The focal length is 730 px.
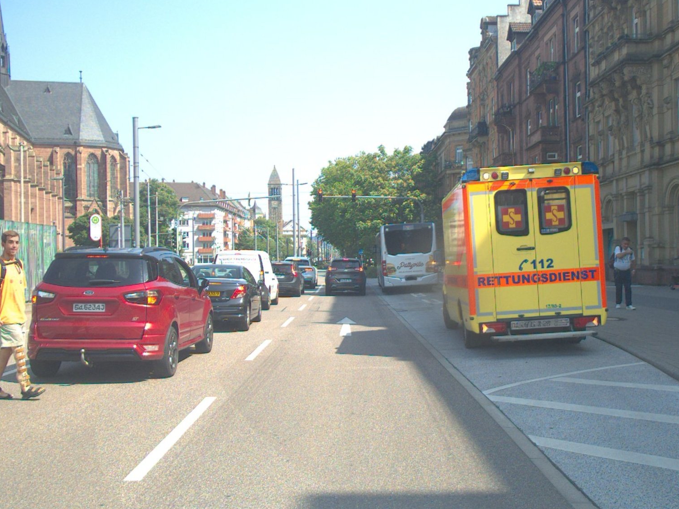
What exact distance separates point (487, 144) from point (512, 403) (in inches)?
2353

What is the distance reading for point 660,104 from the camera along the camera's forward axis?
29.8 meters

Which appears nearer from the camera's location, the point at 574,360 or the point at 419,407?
the point at 419,407

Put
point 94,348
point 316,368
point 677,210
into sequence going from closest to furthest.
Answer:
point 94,348, point 316,368, point 677,210

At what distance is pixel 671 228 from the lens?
1151 inches

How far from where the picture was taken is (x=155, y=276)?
925 cm

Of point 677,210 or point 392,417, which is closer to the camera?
point 392,417

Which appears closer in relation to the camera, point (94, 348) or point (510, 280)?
point (94, 348)

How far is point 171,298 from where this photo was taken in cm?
945

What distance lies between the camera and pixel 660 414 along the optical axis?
656 cm

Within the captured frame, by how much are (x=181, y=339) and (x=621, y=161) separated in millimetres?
28866

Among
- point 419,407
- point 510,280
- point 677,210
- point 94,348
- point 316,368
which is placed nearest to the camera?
point 419,407

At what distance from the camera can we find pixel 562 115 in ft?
139

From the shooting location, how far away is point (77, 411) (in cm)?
729

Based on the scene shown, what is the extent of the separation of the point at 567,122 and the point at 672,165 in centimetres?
1377

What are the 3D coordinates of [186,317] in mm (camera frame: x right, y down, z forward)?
(-2112, 838, 10152)

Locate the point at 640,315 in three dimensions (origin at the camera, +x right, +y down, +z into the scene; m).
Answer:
(6.70, 1.29, 15.99)

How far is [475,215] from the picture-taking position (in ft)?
35.9

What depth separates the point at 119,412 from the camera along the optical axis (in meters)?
7.31

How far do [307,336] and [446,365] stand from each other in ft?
15.3

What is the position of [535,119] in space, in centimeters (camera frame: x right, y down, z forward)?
(1341, -880, 4934)

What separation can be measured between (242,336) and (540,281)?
248 inches

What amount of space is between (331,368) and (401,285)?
2249 centimetres
